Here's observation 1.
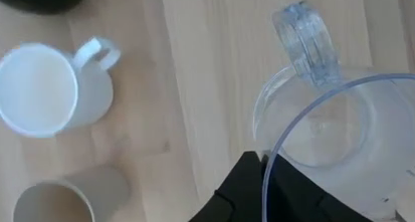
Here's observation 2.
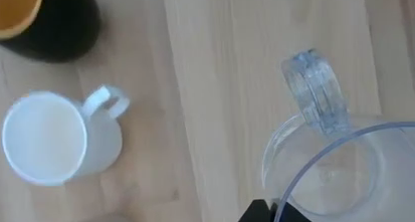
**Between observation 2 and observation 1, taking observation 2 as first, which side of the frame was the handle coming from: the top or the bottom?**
the bottom

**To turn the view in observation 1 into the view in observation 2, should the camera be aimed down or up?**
up

